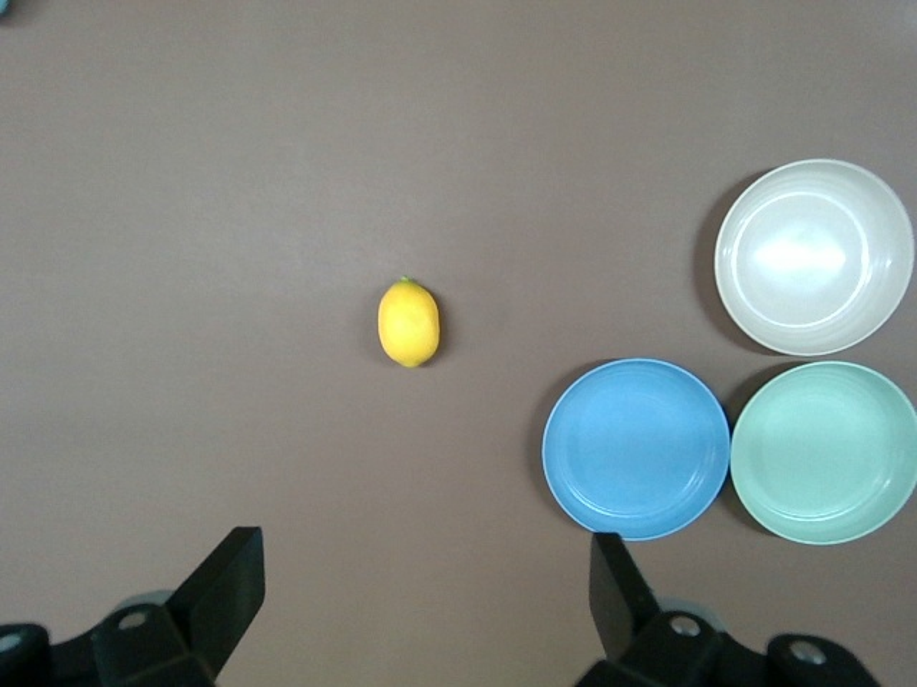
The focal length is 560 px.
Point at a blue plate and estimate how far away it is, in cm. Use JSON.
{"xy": [638, 448], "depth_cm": 60.5}
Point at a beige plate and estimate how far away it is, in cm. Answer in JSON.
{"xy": [813, 256], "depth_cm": 57.5}
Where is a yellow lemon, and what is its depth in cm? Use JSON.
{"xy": [410, 322], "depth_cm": 54.6}
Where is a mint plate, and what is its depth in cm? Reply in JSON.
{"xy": [824, 451], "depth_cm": 59.6}
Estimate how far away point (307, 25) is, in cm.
58.1
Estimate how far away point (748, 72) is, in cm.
56.8
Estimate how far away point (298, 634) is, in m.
0.648
